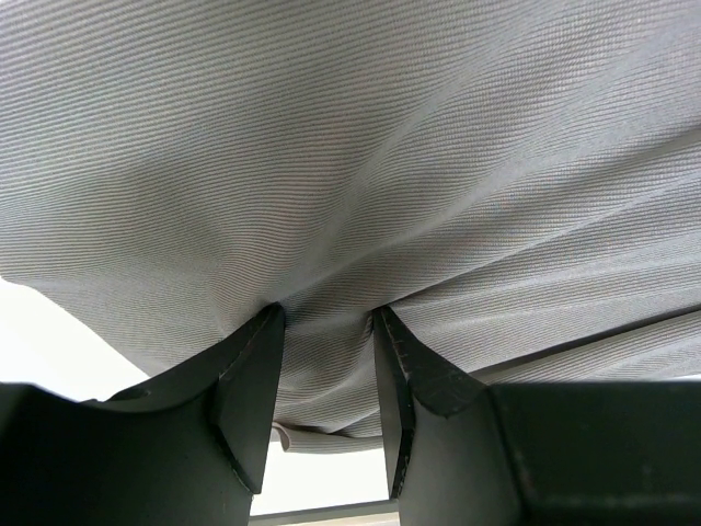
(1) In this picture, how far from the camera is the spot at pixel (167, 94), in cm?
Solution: 9 centimetres
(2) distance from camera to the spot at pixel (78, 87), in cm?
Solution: 9 centimetres
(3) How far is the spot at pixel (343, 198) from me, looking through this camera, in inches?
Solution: 4 inches
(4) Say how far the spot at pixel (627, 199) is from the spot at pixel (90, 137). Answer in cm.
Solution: 13 centimetres
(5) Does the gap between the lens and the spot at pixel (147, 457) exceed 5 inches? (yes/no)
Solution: no
